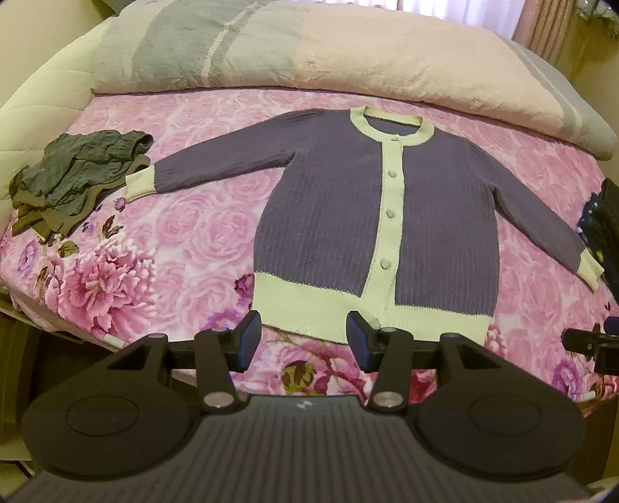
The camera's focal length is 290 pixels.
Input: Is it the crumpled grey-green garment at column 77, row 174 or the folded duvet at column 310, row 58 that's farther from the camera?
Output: Looks like the folded duvet.
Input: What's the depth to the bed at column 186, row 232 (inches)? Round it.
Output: About 20 inches from the camera.
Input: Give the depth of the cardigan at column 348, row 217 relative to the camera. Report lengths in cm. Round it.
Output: Roughly 49 centimeters.
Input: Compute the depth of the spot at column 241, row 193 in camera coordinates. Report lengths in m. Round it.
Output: Somewhere near 0.55 meters.
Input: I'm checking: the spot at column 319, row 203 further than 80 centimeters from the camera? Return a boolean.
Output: false
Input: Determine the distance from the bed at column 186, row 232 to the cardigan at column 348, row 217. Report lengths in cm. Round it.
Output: Roughly 30 centimeters in a straight line.
